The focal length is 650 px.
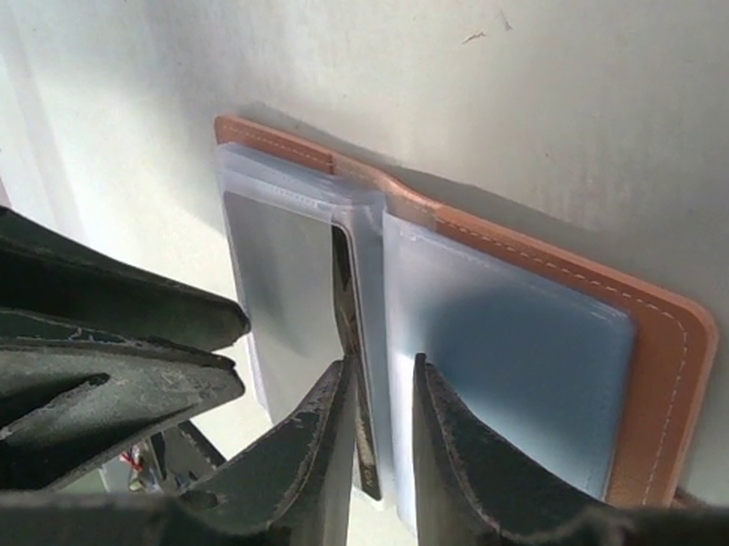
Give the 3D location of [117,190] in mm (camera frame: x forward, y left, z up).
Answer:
(340, 128, 42)

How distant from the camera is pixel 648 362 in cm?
10.5

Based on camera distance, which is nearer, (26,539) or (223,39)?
(26,539)

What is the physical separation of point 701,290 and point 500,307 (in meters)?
0.037

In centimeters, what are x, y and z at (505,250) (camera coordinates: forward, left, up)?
(12.4, -2.7, 0.4)

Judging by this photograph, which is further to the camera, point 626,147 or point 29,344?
point 29,344

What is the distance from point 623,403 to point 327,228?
0.079 metres

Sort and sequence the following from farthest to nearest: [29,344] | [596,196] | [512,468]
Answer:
1. [29,344]
2. [596,196]
3. [512,468]

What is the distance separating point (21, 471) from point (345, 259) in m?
0.114

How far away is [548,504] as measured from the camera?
0.229 feet

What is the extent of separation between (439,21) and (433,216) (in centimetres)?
3.8

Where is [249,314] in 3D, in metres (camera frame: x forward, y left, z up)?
(0.217, 0.038, -0.014)

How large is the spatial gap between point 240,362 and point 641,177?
0.209 m

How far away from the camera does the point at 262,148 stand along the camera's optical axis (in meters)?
0.191

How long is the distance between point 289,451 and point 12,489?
0.132 metres

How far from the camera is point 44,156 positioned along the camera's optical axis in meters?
0.458

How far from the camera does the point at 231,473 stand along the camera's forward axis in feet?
0.274

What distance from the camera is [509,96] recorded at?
0.379 feet

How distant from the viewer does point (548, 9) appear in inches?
4.09

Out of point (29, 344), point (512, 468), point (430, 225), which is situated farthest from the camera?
point (29, 344)

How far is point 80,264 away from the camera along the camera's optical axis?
0.189 metres

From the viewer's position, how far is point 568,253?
11.5 centimetres

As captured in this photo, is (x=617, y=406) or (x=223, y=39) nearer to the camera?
(x=617, y=406)
